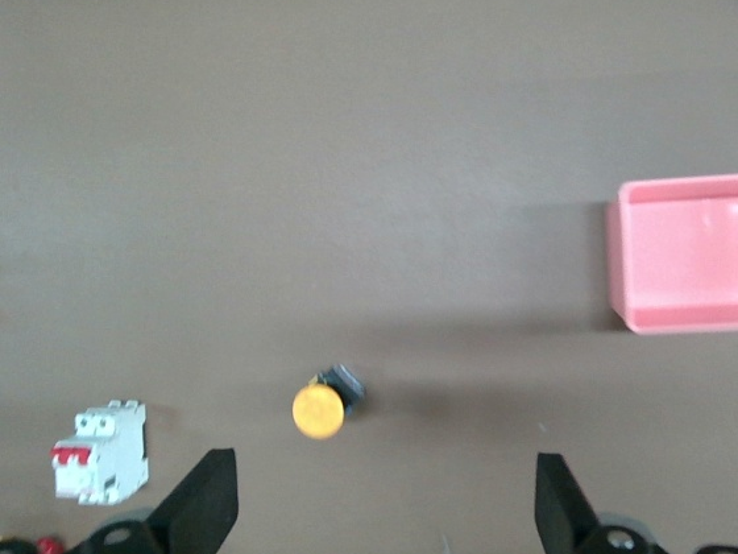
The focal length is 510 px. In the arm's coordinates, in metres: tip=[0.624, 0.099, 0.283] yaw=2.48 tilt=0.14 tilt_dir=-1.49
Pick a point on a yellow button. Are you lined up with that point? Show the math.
Yellow button: at (318, 404)
Spot straight below the gripper: (441, 344)
Gap right in the image ≈ -0.089 m
Gap up in the image ≈ -0.034 m
Image right, in the arm's axes = (cos(yaw), sin(yaw)) = (cos(2.48), sin(2.48)) = (-0.789, 0.614)
Image up, in the arm's axes = (-sin(yaw), cos(yaw)) = (-0.614, -0.789)
Move = gap right · image right + gap up · image up = -0.089 · (-0.789, 0.614) + (-0.034) · (-0.614, -0.789) = (0.091, -0.028) m
Target = tip + move = (0.624, 0.099) + (0.091, -0.028) = (0.715, 0.071) m
Distance to move = √(0.091² + (-0.028)²) = 0.095 m
Lined up (within 0.02 m)? 0.095 ≥ 0.02, so no
